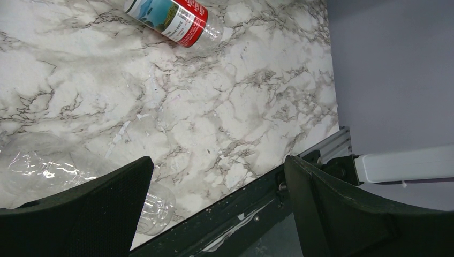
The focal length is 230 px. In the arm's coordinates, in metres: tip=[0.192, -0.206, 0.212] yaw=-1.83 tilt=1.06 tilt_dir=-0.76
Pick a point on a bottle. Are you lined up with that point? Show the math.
Bottle: pixel (182, 20)
Spot straight below the gripper: (120, 145)
Gap right in the picture ≈ 0.059 m
Gap up in the picture ≈ 0.163 m
Picture right, in the arm's axes = (cos(yaw), sin(yaw)) = (cos(-1.83), sin(-1.83)) = (-0.256, -0.967)
Picture up, in the arm's axes = (-sin(yaw), cos(yaw)) = (0.967, -0.256)
Move = gap right × picture right + gap up × picture up = 0.059 × (-0.256, -0.967) + 0.163 × (0.967, -0.256) = (0.143, -0.099) m
Goal = tip + move = (0.192, -0.206) + (0.143, -0.099) = (0.335, -0.305) m
Distance to move = √(0.143² + (-0.099)²) = 0.174 m
Lined up (within 0.02 m)? 0.174 ≥ 0.02, so no
